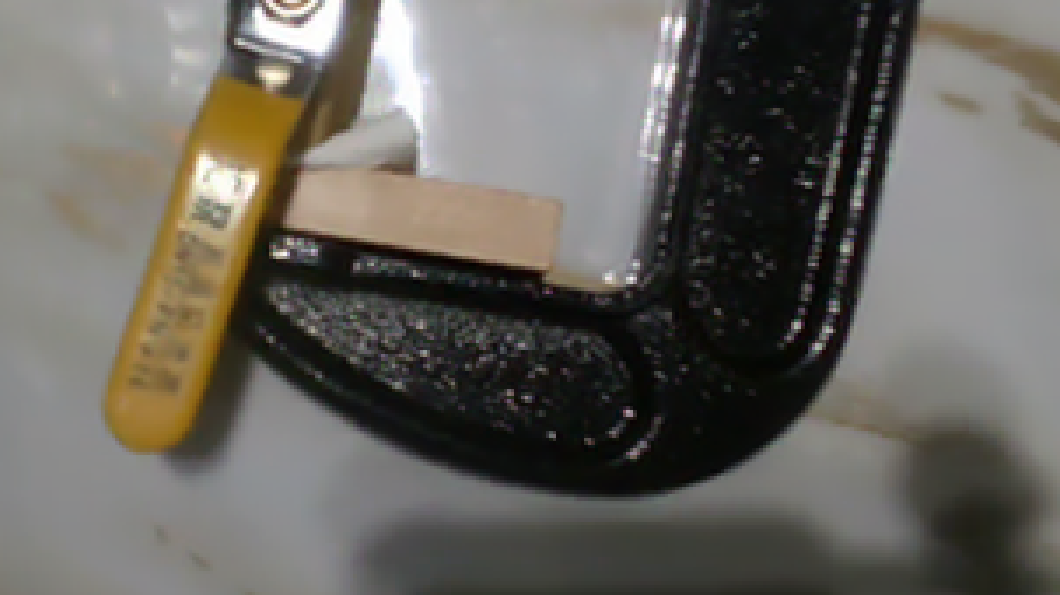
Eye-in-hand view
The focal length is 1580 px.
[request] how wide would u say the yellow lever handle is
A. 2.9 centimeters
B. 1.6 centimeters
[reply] B. 1.6 centimeters
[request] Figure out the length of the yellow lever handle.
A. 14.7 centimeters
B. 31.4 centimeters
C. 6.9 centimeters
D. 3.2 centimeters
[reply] C. 6.9 centimeters
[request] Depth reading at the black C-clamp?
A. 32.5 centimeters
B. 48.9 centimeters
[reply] A. 32.5 centimeters
